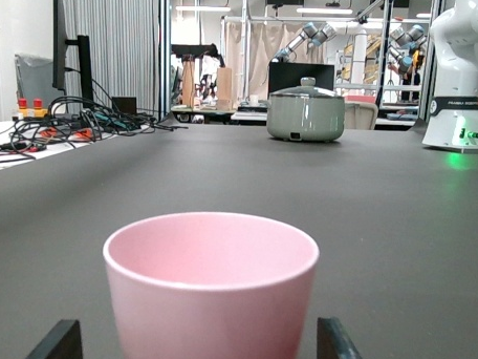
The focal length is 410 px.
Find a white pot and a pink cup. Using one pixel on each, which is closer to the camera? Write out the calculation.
White pot: pixel (304, 113), depth ≈ 121.0 cm
Pink cup: pixel (211, 300), depth ≈ 11.3 cm
Comparison: 11.3 < 121.0
Closer: pink cup
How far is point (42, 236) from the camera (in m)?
0.377
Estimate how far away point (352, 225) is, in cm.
43.7
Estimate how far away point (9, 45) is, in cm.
246.9
